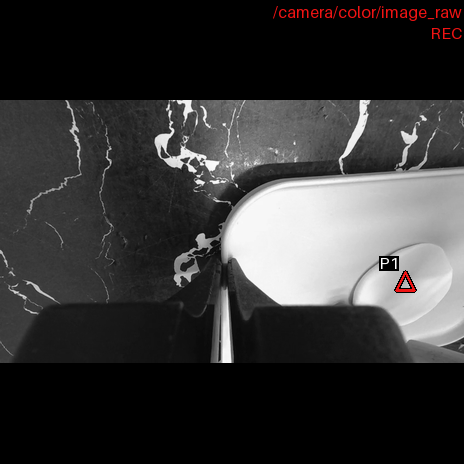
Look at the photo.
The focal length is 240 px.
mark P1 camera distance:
19.2 cm
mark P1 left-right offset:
right 14.8 cm
